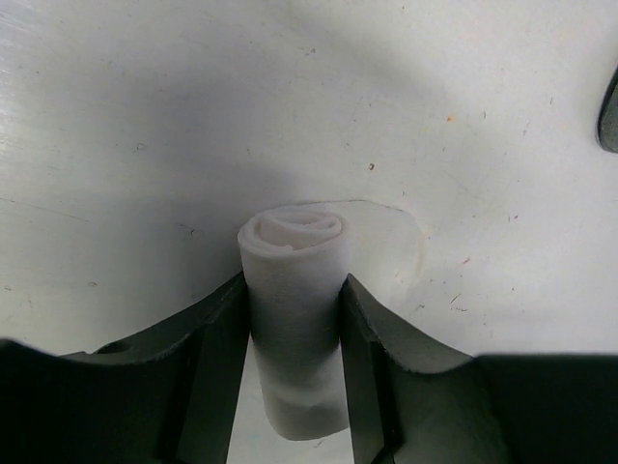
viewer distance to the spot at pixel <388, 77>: 141 millimetres
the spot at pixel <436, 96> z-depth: 156 millimetres
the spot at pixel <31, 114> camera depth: 96 millimetres
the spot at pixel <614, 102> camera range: 210 millimetres
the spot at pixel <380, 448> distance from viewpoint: 72 millimetres
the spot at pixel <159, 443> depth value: 65 millimetres
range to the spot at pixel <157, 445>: 65 millimetres
